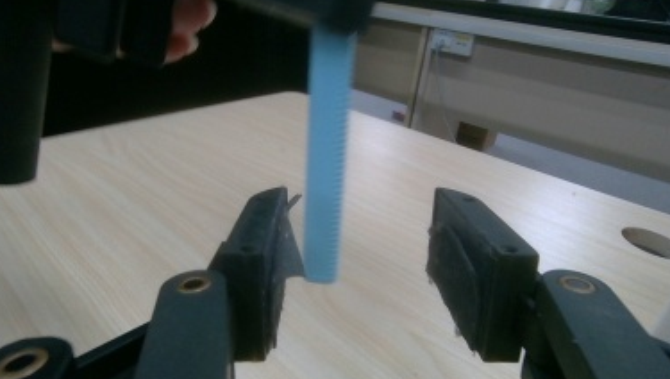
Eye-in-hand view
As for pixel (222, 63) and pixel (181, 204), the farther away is pixel (222, 63).
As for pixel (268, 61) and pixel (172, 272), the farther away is pixel (268, 61).
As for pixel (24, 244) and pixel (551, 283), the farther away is pixel (24, 244).
